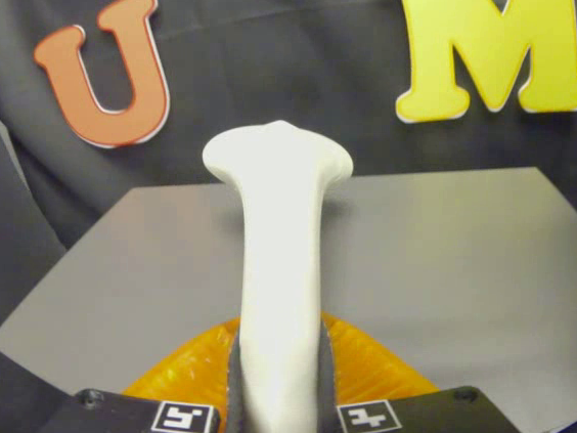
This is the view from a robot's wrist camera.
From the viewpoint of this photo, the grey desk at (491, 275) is 191 millimeters away.
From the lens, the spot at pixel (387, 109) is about 458 millimeters away.
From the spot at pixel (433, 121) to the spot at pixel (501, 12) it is 239 millimeters.
